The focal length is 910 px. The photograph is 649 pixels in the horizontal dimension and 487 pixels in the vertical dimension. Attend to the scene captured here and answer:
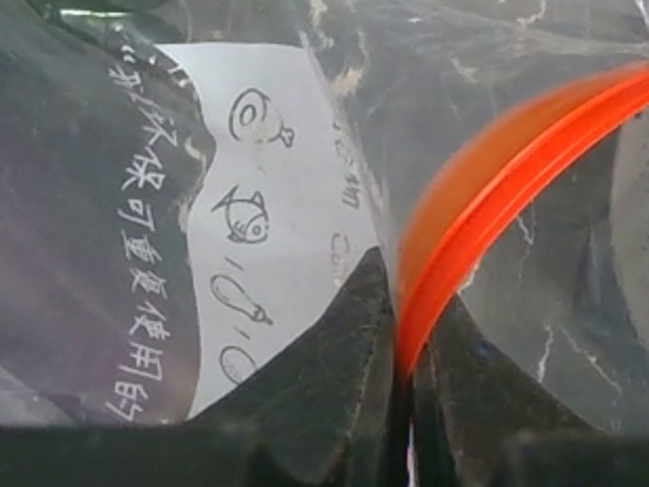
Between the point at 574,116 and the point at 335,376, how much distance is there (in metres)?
0.05

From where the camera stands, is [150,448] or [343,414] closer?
[150,448]

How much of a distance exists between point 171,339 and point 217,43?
8.9 cm

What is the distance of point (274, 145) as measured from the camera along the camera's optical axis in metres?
0.26

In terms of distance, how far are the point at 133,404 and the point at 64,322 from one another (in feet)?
0.11

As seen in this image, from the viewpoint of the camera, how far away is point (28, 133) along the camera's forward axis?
27.0cm

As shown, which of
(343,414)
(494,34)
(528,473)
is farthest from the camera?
(494,34)

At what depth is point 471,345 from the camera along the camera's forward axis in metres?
0.10

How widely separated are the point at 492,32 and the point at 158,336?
0.13m

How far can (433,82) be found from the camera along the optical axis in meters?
0.25

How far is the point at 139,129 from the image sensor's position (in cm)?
26.7

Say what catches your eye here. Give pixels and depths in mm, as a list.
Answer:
- orange-red zipper (595,101): 117 mm

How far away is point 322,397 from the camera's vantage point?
0.09 meters

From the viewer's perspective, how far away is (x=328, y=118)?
0.839 feet

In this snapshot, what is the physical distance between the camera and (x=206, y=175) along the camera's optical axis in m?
0.26

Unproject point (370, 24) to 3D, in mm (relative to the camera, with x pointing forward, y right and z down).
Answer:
(257, 14, -63)

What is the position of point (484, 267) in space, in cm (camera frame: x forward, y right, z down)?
(30.7, 5.5, 0.8)

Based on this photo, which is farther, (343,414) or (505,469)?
(343,414)
